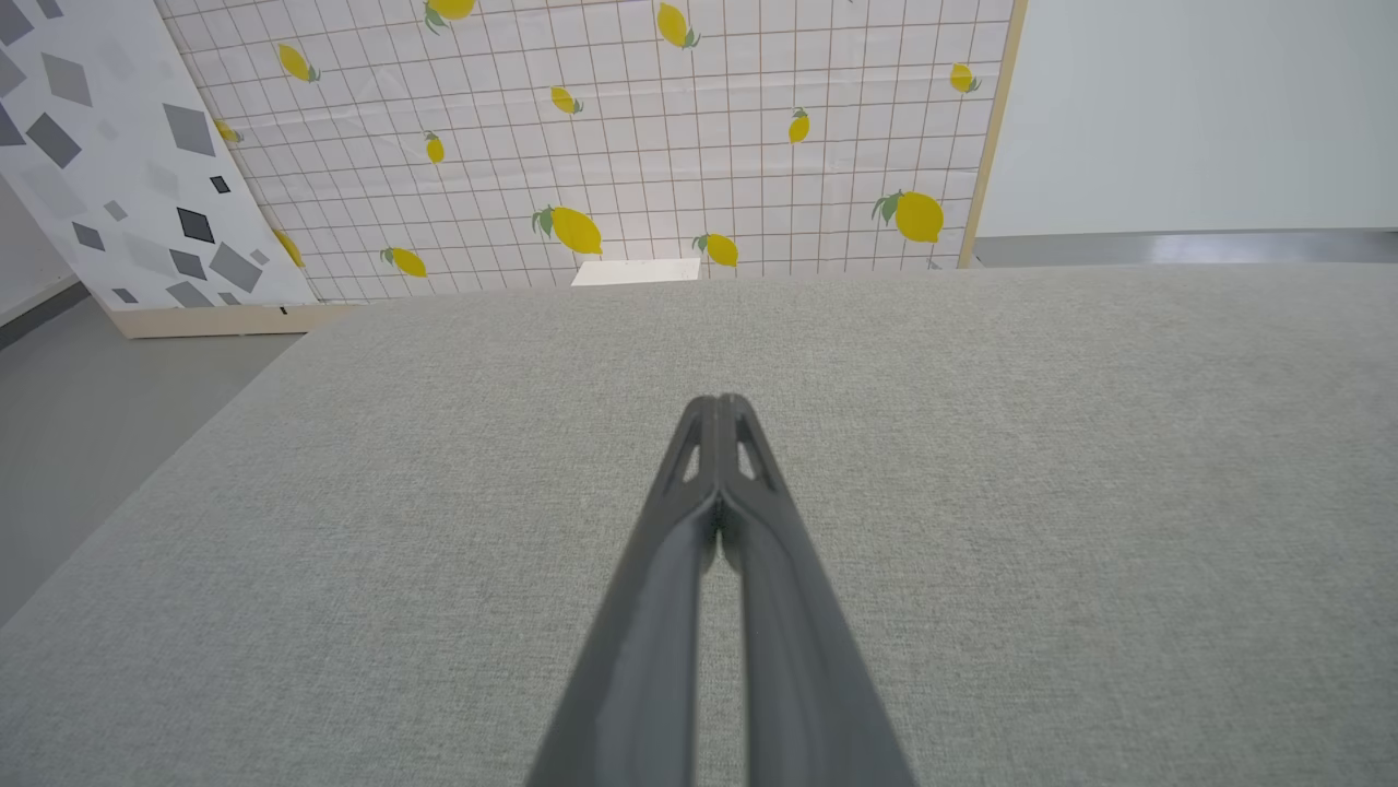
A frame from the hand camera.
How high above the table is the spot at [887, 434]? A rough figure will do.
0 inches.
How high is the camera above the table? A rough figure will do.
8 inches.
